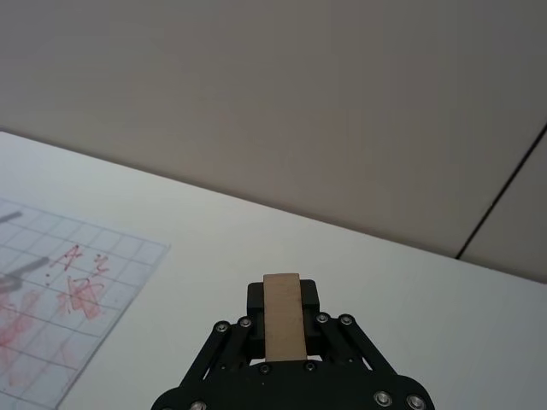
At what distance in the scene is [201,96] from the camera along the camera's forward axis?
0.384 metres

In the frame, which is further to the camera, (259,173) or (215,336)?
(259,173)

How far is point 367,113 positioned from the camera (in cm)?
32.9

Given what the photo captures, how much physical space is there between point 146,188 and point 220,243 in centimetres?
13.7

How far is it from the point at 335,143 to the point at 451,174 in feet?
0.399

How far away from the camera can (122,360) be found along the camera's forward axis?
0.954 ft

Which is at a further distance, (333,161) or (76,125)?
(76,125)

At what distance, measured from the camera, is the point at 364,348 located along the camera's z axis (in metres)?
0.131

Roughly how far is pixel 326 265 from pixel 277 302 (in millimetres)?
239

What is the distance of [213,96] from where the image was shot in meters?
0.378

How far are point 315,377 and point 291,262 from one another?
10.94 inches

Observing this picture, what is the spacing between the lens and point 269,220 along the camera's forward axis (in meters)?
0.428

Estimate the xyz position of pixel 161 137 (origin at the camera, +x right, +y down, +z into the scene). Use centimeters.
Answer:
(-14.8, -9.1, 44.5)

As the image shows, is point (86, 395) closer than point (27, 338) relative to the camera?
Yes

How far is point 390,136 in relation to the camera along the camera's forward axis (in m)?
0.336

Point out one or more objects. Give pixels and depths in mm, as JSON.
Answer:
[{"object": "stamp", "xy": [282, 317], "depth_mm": 149}]

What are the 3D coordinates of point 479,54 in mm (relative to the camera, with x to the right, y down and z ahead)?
(164, -121, 266)

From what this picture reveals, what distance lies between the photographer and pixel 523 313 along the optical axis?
360mm
